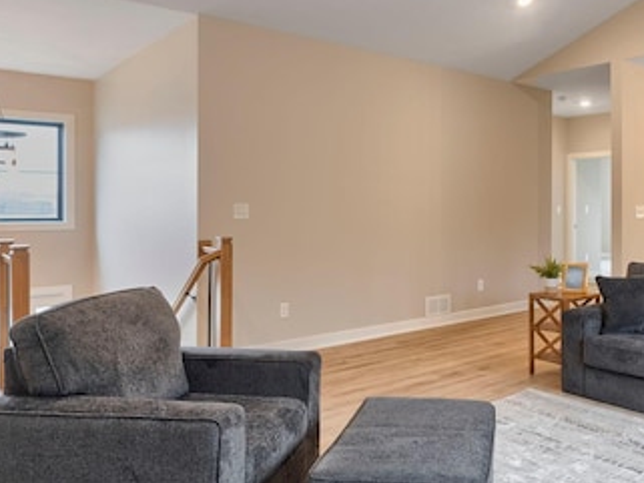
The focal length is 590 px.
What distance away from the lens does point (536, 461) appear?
8.86 feet

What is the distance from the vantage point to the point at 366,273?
17.9 feet

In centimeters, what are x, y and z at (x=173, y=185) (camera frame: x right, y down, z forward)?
(-115, -47, 510)

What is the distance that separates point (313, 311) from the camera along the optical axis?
17.1ft

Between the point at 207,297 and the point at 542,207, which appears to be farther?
the point at 542,207

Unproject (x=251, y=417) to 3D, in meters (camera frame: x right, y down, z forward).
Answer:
(-0.23, 0.64, 2.33)

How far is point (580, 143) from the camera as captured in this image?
8386 millimetres

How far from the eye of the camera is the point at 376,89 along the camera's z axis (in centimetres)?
541

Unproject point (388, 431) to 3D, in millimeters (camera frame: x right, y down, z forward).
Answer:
(243, 656, 2101)

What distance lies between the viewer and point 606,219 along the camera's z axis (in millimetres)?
9134

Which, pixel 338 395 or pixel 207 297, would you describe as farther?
pixel 207 297

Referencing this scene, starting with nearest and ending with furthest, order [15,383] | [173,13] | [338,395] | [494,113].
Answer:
[15,383] < [338,395] < [173,13] < [494,113]

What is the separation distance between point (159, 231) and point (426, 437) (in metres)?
3.87

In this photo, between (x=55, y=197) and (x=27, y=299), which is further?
(x=55, y=197)

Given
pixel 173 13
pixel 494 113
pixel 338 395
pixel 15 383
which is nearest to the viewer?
pixel 15 383

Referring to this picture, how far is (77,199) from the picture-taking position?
7.19 m

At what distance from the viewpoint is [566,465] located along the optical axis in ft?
8.63

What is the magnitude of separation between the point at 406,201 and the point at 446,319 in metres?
1.32

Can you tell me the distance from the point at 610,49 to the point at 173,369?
4.82 meters

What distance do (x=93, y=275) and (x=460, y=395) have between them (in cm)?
492

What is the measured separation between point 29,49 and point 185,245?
255 centimetres

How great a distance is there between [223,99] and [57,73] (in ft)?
10.0

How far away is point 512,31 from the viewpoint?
515 cm
